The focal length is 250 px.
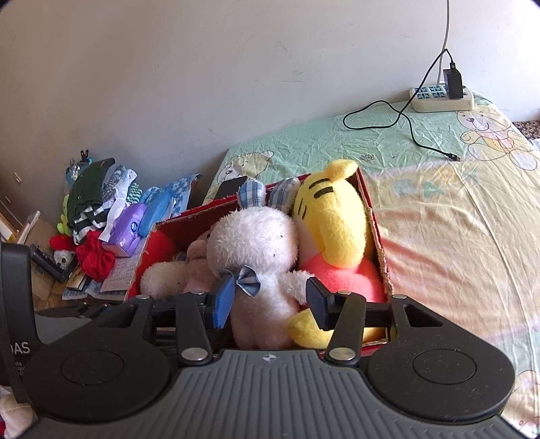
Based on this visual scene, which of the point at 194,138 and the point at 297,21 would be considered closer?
the point at 297,21

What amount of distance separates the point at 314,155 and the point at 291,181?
31.3cm

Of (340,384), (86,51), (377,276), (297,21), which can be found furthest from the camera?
(86,51)

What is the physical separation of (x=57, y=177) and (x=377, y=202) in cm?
140.5

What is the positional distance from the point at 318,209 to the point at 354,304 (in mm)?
117

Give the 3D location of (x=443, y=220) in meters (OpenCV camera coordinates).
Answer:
(0.249, 0.002, 0.300)

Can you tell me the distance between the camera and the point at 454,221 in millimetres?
291

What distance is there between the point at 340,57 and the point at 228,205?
47.8cm

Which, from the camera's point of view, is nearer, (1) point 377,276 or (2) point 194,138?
(1) point 377,276

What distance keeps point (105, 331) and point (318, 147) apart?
55.0cm

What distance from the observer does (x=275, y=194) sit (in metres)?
0.249

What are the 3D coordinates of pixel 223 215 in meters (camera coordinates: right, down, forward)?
(-0.061, -0.005, 0.321)

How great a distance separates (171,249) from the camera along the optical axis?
14.60 inches

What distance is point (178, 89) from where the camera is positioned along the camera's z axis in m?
0.616

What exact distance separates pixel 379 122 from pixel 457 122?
192 mm

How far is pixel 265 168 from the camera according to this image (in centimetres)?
57.4

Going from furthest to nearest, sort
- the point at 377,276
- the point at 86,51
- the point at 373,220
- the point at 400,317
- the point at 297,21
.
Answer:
the point at 86,51 → the point at 297,21 → the point at 373,220 → the point at 377,276 → the point at 400,317

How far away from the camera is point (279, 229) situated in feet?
0.630

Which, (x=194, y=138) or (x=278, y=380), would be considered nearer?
(x=278, y=380)

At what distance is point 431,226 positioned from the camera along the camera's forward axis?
0.305 m

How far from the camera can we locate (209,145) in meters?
0.751

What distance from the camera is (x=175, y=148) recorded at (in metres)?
0.770

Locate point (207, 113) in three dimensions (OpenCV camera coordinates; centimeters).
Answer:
(-18.2, -30.5, 66.8)
